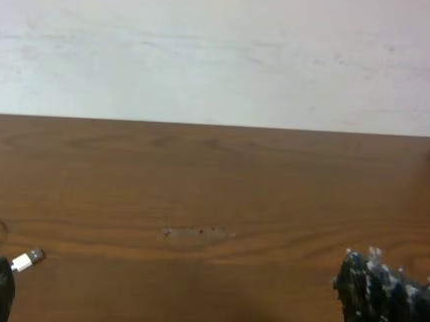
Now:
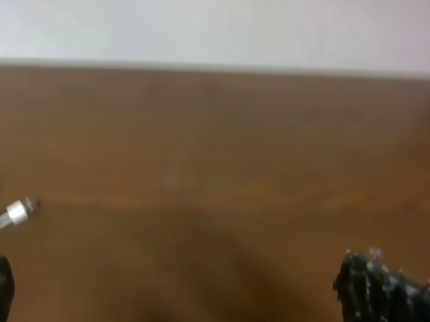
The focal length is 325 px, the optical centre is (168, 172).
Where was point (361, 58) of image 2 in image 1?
[352, 116]
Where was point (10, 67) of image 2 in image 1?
[23, 123]
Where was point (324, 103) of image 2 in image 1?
[320, 158]
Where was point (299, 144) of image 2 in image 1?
[297, 197]
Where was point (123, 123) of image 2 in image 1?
[127, 176]
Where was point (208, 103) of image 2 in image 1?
[208, 158]
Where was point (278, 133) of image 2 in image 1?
[276, 187]
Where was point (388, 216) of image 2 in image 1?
hidden
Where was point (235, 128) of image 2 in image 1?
[235, 182]
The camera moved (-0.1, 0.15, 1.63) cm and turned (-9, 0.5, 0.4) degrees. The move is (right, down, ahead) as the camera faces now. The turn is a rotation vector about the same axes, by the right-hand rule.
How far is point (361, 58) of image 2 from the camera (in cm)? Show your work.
Same point in image 1: (352, 116)
Lens distortion: small
With the camera's turn undone = (352, 116) rotated by (9, -0.5, -0.4) degrees = (355, 61)
Shift in x = 355 - 361 = -6 px, too small to triangulate
Estimated depth ~ 58.7 cm
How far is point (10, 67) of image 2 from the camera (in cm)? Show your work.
Same point in image 1: (23, 123)
Lens distortion: small
With the camera's turn undone = (23, 123) rotated by (9, -0.5, -0.4) degrees = (14, 70)
Shift in x = 14 - 10 = 4 px, too small to triangulate
Estimated depth ~ 55.1 cm
